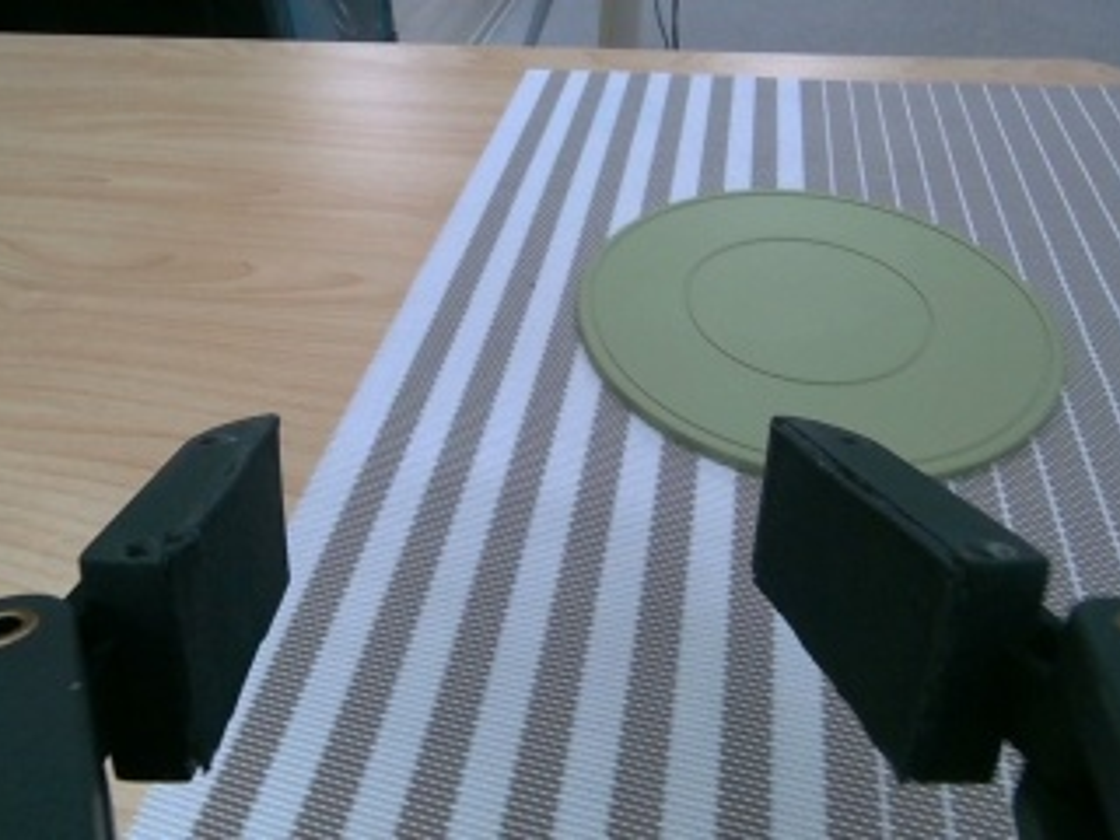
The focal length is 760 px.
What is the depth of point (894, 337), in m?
0.258
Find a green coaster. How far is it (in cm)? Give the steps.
Location: (792, 306)
Edges: (582, 328), (1054, 337)
Apparent span = sqrt((1054 - 582)^2 + (337 - 328)^2) = 472 px
True span ≈ 15.6 cm
Distance from the camera = focal length * true span / apparent span = 760 * 15.6 / 472 = 25.1 cm
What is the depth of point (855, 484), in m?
0.080
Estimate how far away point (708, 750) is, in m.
0.175
